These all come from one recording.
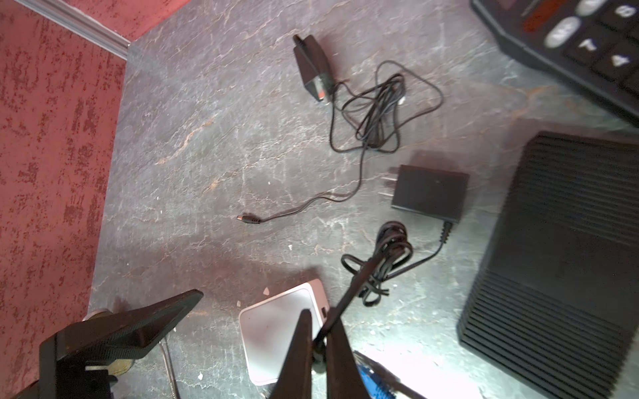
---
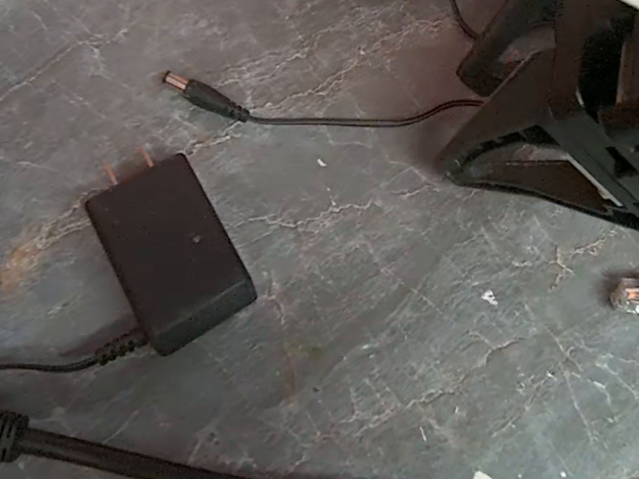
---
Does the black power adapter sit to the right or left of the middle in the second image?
left
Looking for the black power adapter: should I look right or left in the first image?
right
